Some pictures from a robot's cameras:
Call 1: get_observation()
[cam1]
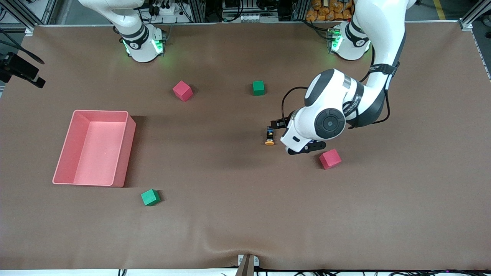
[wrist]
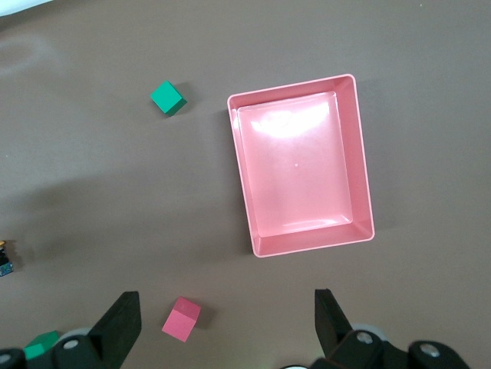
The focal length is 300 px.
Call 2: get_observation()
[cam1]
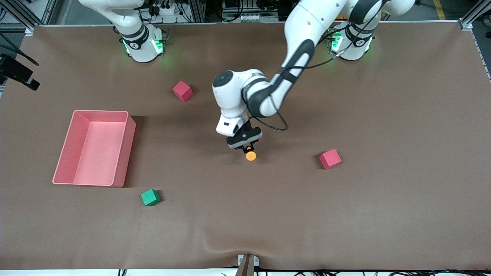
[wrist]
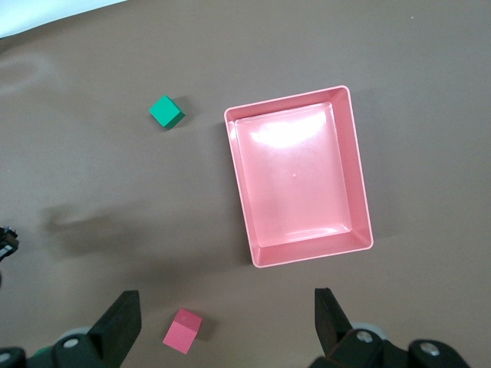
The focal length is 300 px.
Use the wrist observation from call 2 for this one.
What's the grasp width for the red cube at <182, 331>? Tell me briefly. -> To grasp the red cube at <182, 331>, the gripper must open about 2.3in.
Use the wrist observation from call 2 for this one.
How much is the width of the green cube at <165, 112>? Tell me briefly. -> The width of the green cube at <165, 112> is 2.4in.
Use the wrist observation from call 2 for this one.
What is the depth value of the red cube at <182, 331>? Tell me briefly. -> The red cube at <182, 331> sits 26.0in from the camera.
